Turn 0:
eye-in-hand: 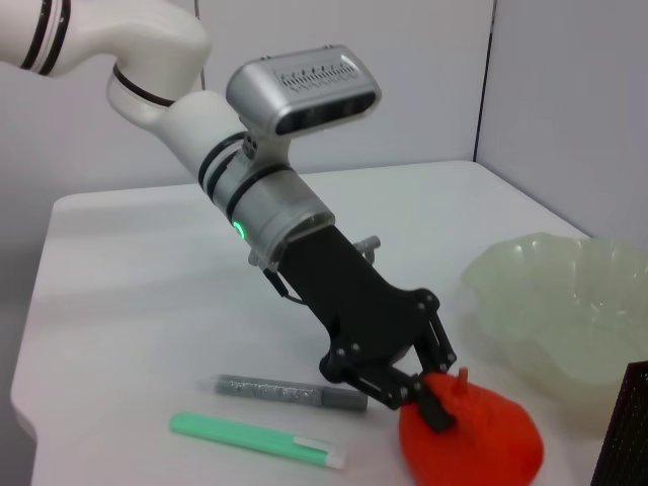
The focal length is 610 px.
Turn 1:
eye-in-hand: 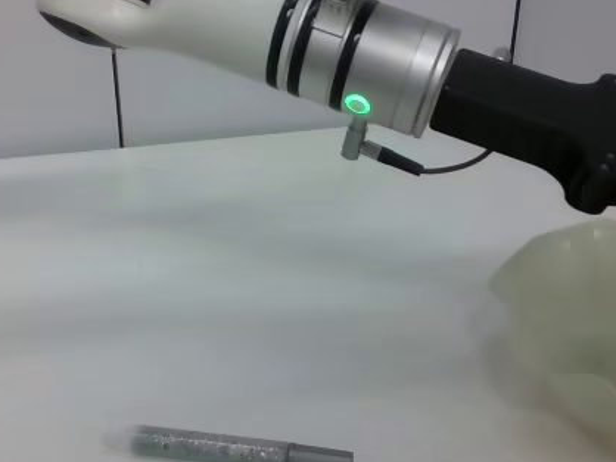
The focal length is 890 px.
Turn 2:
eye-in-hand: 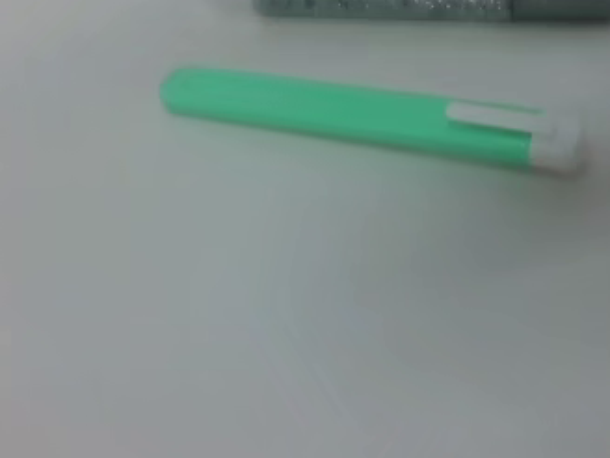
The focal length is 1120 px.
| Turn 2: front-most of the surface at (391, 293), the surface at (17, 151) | The surface at (391, 293) |
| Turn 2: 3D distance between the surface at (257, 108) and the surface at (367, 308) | 74 millimeters |
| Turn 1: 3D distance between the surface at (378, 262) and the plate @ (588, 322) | 156 millimeters |
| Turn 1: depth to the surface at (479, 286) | 628 millimeters |
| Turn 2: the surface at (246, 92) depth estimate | 331 millimeters |
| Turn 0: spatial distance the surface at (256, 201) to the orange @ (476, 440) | 196 millimeters |
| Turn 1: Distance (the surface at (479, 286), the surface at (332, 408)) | 177 millimeters |
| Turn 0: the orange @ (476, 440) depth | 350 millimeters |
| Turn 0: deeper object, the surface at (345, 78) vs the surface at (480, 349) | The surface at (480, 349) |
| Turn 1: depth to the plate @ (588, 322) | 565 millimeters |
